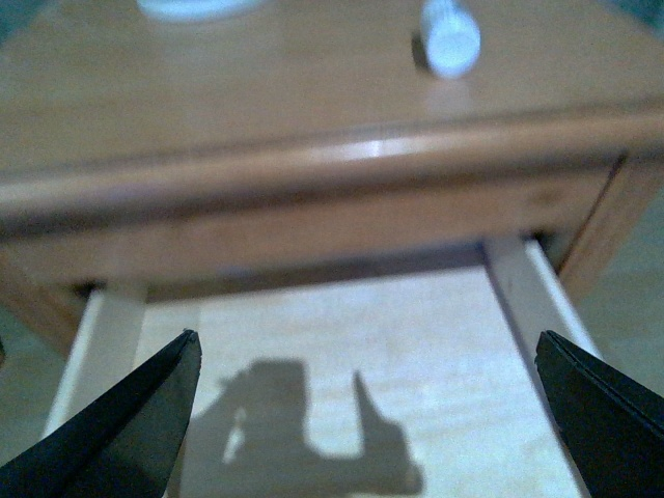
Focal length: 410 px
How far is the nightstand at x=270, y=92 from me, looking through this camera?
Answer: ~21.7 centimetres
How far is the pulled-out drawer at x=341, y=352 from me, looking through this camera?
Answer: ~32.8 centimetres
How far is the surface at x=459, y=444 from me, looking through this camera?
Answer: ~27.8 centimetres
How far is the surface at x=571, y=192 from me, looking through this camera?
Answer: ~24.8 centimetres
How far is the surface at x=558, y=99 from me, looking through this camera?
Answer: ~20.0 centimetres
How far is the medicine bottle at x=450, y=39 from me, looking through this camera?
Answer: ~21.0 centimetres
